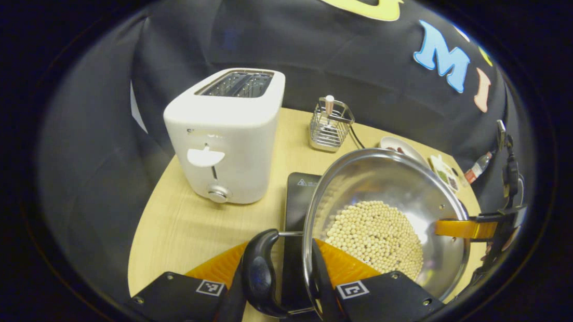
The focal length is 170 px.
### Is the spot at [383, 201] or is the white toaster seen at [226, 140] the farther one from the camera?
spot at [383, 201]

### checking depth order, the spot at [178, 215] or the spot at [322, 256] nearer the camera?
spot at [322, 256]

### what is distance of the spot at [297, 146] to the camera
(in cm) Just the number.
34.9

### Is the spot at [231, 272] or the spot at [359, 220] the nearer one?
spot at [231, 272]

### I want to know how far the spot at [401, 157] is from the camera. (in cm) Just the number.
21.0

### How far do you reckon the white toaster seen at [226, 140] is from the spot at [297, 146] in cm? Just the number.
22.3

### Estimate the distance that separates the spot at [178, 215] and the spot at [322, 256]. (in cm) Just the number.
20.8

